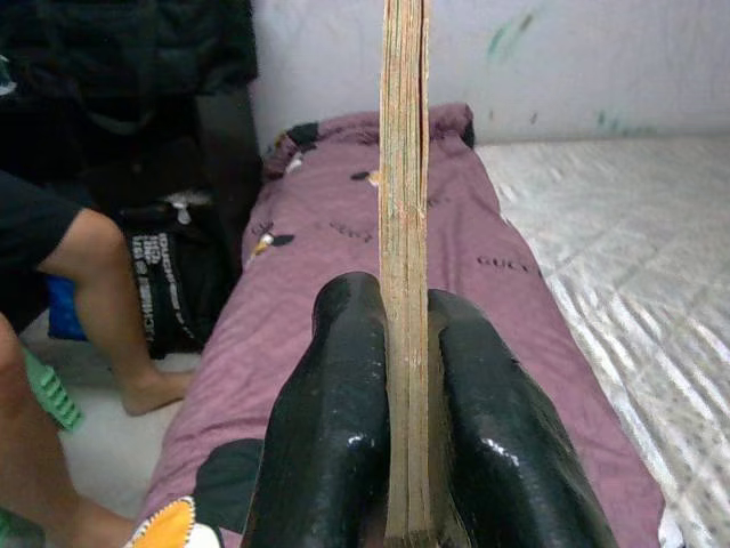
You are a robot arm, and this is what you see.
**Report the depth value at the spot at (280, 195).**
1.054 m

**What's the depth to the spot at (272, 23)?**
1.199 m

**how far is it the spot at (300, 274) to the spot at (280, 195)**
0.360 m

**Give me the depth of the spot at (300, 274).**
0.755 m

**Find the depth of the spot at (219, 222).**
1.099 m

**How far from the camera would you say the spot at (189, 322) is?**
1.150 m

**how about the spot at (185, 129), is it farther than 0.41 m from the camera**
yes

